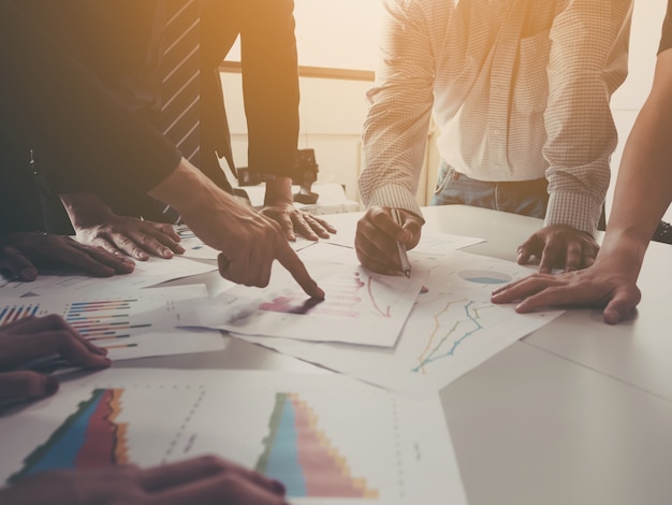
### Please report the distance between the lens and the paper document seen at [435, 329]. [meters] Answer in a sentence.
Looking through the camera, the paper document seen at [435, 329] is about 0.568 m away.

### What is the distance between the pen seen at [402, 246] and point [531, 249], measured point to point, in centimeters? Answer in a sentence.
The pen seen at [402, 246] and point [531, 249] are 17.3 cm apart.

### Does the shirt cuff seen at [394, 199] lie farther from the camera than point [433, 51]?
No.

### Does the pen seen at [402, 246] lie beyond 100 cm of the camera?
No.

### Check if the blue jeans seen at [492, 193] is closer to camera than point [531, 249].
No.

